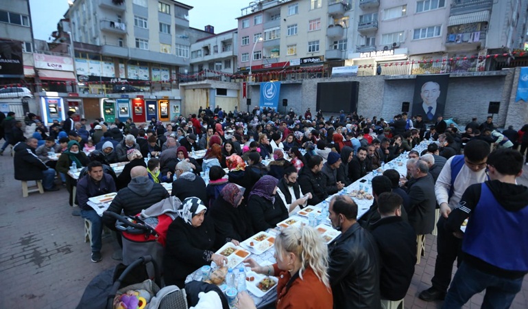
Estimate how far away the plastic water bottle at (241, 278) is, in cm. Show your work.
Endpoints: (240, 265), (241, 291)
Actual span ~ 28.7 cm
Span in pixels = sqrt((241 - 240)**2 + (291 - 265)**2) = 26 px
Focal length ~ 260 px
Distance = focal length * actual span / span in pixels = 260 * 28.7 / 26 = 287.0 cm
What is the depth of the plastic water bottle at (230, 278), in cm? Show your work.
Endpoints: (230, 268), (230, 287)
Actual span ~ 21.0 cm
Span in pixels = 287 - 268 = 19 px
Distance = focal length * actual span / span in pixels = 260 * 21.0 / 19 = 287.4 cm
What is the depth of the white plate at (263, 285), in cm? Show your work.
Endpoints: (246, 284), (277, 284)
Actual span ~ 34.5 cm
Span in pixels = 277 - 246 = 31 px
Distance = focal length * actual span / span in pixels = 260 * 34.5 / 31 = 289.4 cm
